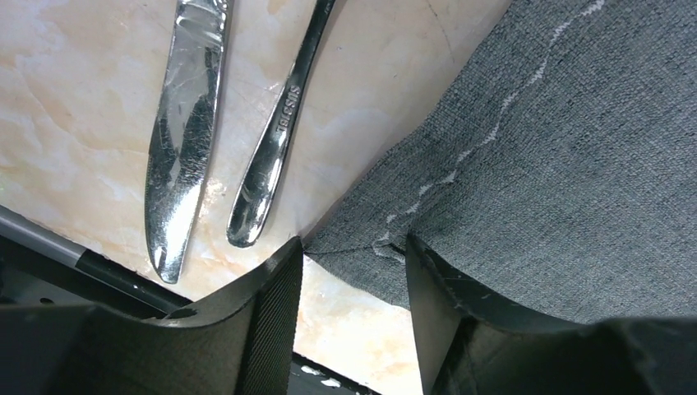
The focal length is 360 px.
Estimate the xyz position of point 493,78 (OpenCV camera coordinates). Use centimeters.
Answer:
(4.2, -3.6, 10.6)

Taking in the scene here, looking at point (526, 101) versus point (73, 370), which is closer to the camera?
point (73, 370)

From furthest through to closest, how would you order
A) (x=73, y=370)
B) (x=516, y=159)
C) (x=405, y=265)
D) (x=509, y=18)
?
(x=405, y=265) → (x=516, y=159) → (x=509, y=18) → (x=73, y=370)

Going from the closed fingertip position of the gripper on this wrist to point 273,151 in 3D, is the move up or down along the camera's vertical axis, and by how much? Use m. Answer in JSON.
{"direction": "up", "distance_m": 0.035}

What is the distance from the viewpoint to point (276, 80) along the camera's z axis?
0.109 m

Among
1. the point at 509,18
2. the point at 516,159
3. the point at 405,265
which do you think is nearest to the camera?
the point at 509,18

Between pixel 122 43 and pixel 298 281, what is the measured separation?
0.094 meters

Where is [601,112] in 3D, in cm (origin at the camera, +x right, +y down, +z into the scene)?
(7.8, -2.7, 11.1)

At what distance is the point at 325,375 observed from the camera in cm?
20.3

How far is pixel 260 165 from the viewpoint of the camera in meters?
0.126

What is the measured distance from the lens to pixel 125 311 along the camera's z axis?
165 millimetres

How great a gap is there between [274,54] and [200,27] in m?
0.021

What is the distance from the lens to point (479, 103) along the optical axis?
0.111m

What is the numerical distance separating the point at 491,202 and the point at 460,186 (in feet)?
0.047

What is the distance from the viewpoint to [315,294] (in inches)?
6.45

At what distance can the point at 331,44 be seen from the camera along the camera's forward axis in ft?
0.336

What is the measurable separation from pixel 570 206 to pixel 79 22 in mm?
171

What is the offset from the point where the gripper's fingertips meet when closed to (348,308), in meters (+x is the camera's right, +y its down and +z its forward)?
(-0.003, 0.033, 0.019)

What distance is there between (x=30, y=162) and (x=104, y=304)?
7.0cm

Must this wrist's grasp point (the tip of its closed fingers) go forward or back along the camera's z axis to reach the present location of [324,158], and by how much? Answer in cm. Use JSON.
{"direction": "back", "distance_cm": 2.5}

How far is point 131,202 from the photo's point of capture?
137mm

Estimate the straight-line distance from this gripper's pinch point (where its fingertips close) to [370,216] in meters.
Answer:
0.019

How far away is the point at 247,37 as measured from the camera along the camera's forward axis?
0.335 feet

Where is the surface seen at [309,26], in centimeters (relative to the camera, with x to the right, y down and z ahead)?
(-1.3, -4.8, 10.0)

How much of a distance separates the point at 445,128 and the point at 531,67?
3.0 centimetres

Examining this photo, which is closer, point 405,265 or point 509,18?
point 509,18

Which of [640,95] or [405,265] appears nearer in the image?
[640,95]
